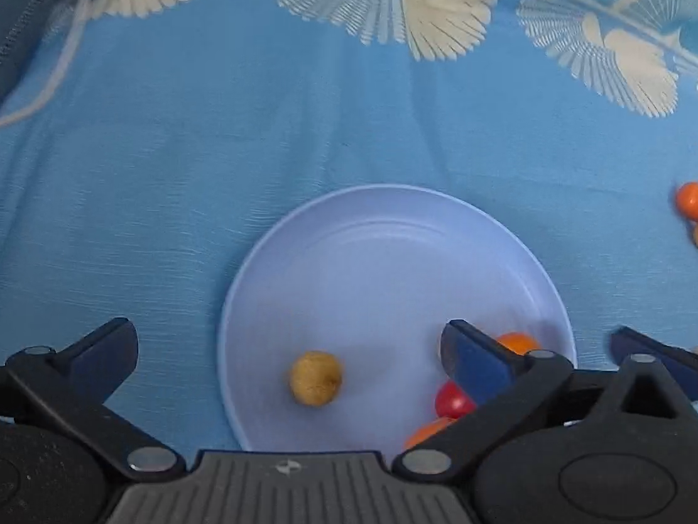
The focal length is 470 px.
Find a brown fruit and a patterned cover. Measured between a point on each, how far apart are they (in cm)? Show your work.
Brown fruit: at (317, 376), depth ≈ 20.4 cm
Patterned cover: at (533, 7), depth ≈ 41.0 cm
Difference across the image ≈ 37.6 cm
Depth difference = 41.0 − 20.4 = 20.6 cm
Total distance = √(difference across the image² + depth difference²) = √(37.6² + 20.6²) = 42.9 cm
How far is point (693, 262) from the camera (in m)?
0.290
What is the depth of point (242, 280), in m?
0.223
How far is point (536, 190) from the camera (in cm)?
31.0
